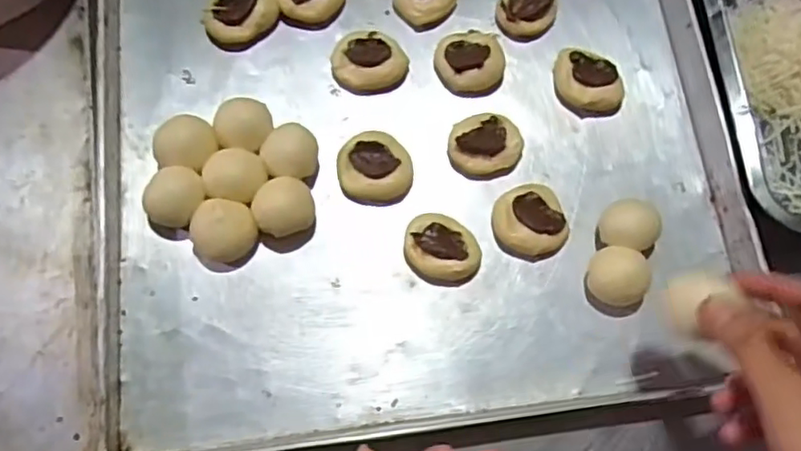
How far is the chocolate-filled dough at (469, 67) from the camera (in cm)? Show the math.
Endpoints: (433, 63), (505, 63)
Actual size ≈ 5.7 cm
Apparent size = 505 - 433 = 72 px
Focal length ≈ 630 px
Depth = focal length · actual size / apparent size = 630 · 5.7 / 72 = 49.9 cm
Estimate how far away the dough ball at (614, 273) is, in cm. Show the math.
Endpoints: (585, 277), (651, 277)
Actual size ≈ 4.7 cm
Apparent size = 651 - 585 = 66 px
Depth = focal length · actual size / apparent size = 630 · 4.7 / 66 = 44.9 cm
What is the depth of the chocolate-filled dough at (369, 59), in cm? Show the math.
Endpoints: (330, 62), (409, 62)
Actual size ≈ 6.1 cm
Apparent size = 409 - 330 = 79 px
Depth = focal length · actual size / apparent size = 630 · 6.1 / 79 = 48.6 cm
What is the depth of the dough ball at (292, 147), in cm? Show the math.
Endpoints: (259, 151), (318, 151)
Actual size ≈ 4.3 cm
Apparent size = 318 - 259 = 59 px
Depth = focal length · actual size / apparent size = 630 · 4.3 / 59 = 45.9 cm
